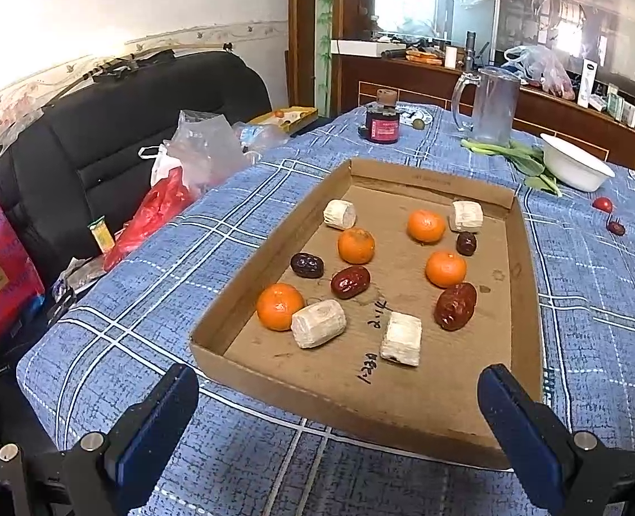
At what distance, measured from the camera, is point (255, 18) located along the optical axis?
1393 mm

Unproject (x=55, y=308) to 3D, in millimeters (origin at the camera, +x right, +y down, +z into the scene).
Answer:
(-649, 119, 668)

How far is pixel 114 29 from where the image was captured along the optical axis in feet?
2.98

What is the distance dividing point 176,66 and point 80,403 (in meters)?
1.24

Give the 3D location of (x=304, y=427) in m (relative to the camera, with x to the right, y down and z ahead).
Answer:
(-0.009, 0.098, 0.183)

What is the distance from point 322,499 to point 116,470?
0.12 meters

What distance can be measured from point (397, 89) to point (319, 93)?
0.54 metres

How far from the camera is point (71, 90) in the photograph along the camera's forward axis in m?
0.84

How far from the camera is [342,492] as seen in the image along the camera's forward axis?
14.7 cm

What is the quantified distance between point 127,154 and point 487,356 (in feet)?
3.58

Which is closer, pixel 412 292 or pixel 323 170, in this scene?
pixel 412 292

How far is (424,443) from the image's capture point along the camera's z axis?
15.1 cm

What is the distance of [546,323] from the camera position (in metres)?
0.24

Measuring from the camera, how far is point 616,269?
291 mm

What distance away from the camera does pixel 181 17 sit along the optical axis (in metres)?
1.11

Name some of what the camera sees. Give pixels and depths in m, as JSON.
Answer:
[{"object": "shallow cardboard tray", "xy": [523, 293], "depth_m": 0.238}, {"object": "black sofa", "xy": [59, 152], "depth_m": 0.770}]

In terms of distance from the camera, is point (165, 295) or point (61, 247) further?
point (61, 247)

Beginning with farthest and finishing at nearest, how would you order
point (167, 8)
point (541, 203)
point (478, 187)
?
point (167, 8)
point (541, 203)
point (478, 187)
